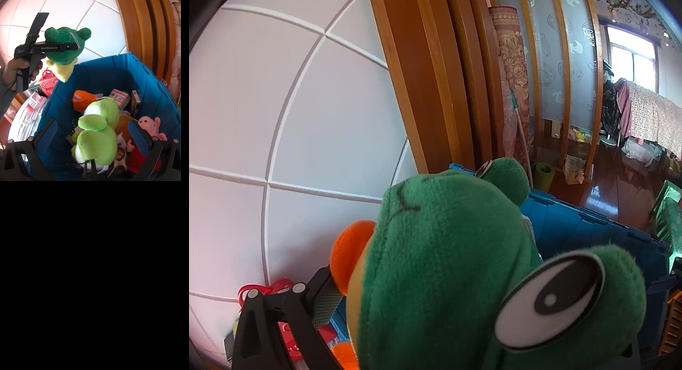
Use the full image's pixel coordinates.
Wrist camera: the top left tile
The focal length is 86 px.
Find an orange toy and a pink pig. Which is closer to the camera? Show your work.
Orange toy: at (83, 100), depth ≈ 41.3 cm
Pink pig: at (148, 125), depth ≈ 17.5 cm
Depths: 17.5 < 41.3
Closer to the camera: pink pig
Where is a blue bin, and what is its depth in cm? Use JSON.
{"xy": [108, 69], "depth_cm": 51.0}
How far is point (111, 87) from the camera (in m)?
0.597
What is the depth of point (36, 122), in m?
0.649
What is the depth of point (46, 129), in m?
0.083
